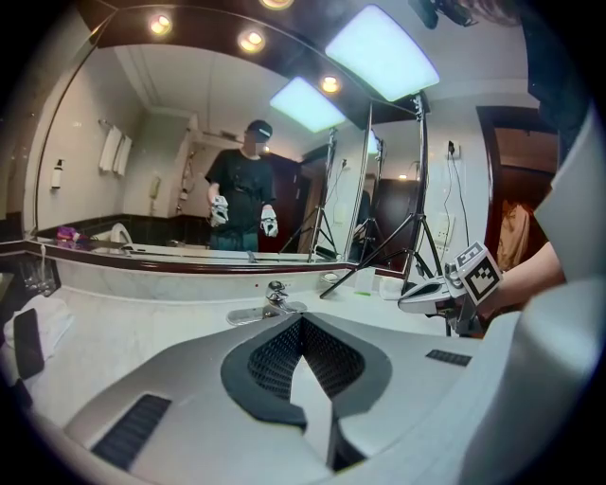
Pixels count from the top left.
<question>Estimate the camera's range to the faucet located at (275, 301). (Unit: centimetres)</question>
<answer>38.5 cm</answer>
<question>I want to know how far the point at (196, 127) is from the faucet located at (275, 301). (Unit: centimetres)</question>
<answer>210.7 cm</answer>
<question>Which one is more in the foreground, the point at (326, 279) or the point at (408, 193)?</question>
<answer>The point at (326, 279)</answer>
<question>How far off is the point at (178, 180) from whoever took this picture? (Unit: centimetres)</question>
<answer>130.0 cm</answer>
